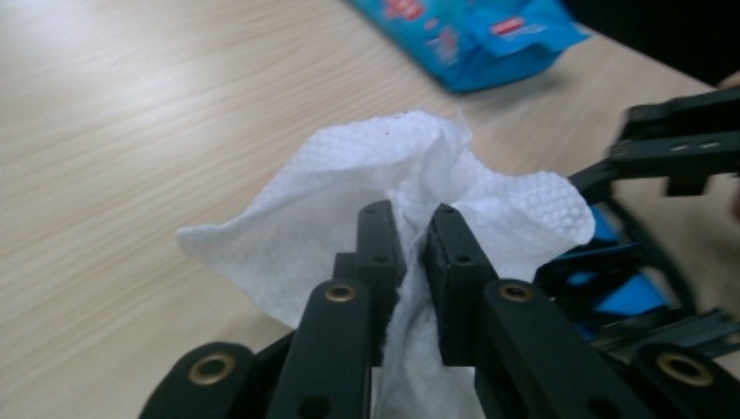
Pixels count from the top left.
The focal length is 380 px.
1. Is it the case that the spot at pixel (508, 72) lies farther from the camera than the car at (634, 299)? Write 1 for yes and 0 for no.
1
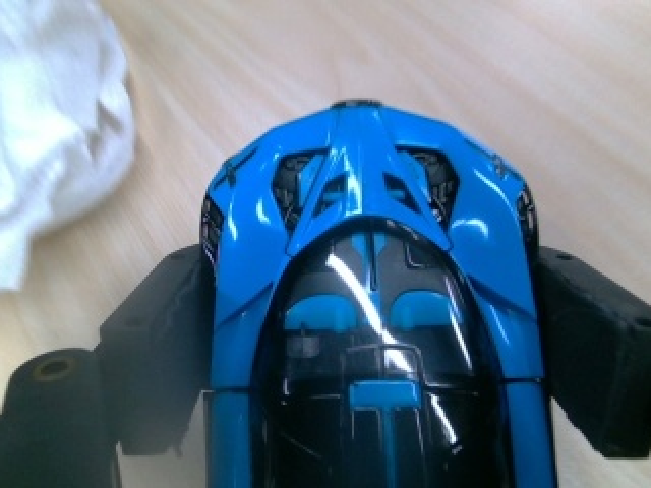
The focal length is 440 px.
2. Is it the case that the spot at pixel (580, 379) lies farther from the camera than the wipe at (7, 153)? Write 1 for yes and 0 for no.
0
